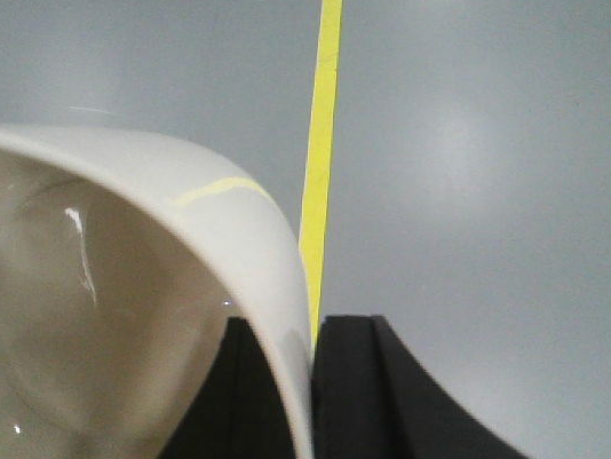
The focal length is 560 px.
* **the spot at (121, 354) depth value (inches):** 7.1
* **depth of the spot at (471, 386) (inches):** 39.4
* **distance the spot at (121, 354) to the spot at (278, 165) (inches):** 47.2
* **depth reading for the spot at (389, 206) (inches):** 55.2
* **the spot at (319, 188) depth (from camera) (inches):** 56.0
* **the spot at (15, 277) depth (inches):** 6.8
